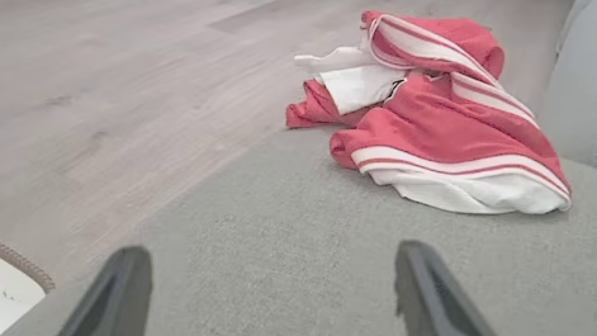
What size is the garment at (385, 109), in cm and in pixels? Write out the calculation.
Real size ≈ 18.9 cm
Edge pixels: (301, 102), (535, 122)
Size in pixels = √((535 − 301)² + (122 − 102)²) = 235 px
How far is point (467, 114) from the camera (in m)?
0.427
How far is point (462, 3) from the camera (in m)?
2.710
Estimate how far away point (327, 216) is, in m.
0.381
